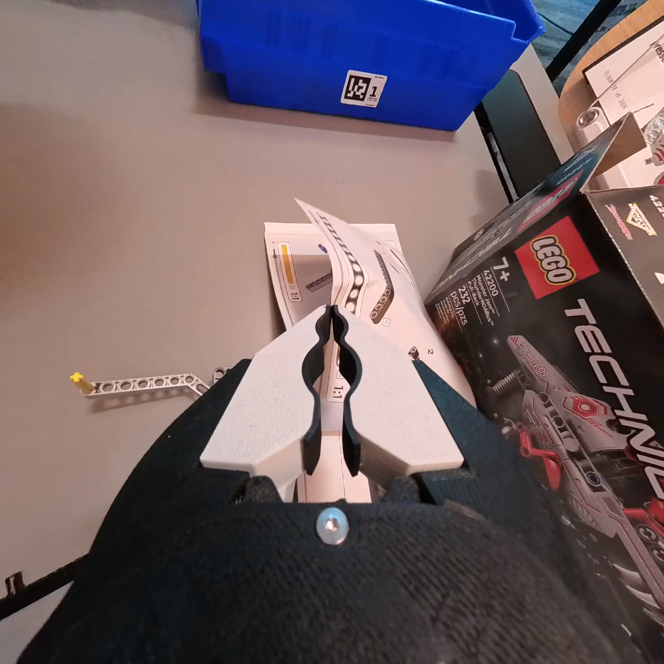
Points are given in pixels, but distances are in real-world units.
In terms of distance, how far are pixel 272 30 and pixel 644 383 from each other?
330 mm

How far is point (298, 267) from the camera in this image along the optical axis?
23.3 centimetres

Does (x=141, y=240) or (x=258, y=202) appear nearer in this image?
(x=141, y=240)

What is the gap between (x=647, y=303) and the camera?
4.26 inches

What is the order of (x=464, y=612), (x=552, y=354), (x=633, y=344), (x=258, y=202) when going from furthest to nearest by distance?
1. (x=258, y=202)
2. (x=552, y=354)
3. (x=633, y=344)
4. (x=464, y=612)

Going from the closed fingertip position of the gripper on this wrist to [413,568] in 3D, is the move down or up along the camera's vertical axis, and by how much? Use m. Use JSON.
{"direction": "down", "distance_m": 0.052}

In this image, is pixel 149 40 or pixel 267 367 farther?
pixel 149 40

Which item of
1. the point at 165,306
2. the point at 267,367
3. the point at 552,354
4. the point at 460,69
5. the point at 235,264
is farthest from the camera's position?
the point at 460,69

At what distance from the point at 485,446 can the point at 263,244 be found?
21.7 centimetres

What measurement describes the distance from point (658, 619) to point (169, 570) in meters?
0.206

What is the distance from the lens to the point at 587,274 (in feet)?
0.407

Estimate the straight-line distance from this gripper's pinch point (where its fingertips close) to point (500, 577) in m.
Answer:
0.124

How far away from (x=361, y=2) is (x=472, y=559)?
0.329 metres

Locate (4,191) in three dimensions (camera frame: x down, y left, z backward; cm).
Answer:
(-10.0, 23.3, -19.8)

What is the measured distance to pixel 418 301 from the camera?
0.779ft

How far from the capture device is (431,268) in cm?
26.9

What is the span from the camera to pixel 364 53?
0.803ft

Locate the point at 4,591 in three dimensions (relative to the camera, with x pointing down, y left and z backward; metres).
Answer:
(0.131, 0.164, -0.140)

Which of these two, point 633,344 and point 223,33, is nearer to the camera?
point 633,344

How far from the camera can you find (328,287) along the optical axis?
23.2 cm

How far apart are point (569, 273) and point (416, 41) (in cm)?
25.0

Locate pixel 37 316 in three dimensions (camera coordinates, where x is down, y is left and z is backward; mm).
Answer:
(-10, 190, -180)

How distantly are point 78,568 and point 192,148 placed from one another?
30.4cm

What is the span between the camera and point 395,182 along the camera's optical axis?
0.958 feet

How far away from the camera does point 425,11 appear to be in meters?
0.220

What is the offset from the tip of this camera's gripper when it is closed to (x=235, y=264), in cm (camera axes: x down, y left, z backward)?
(-3.9, 7.7, -7.0)

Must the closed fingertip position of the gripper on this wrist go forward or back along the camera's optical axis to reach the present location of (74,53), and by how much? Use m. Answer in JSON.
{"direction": "forward", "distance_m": 0.095}
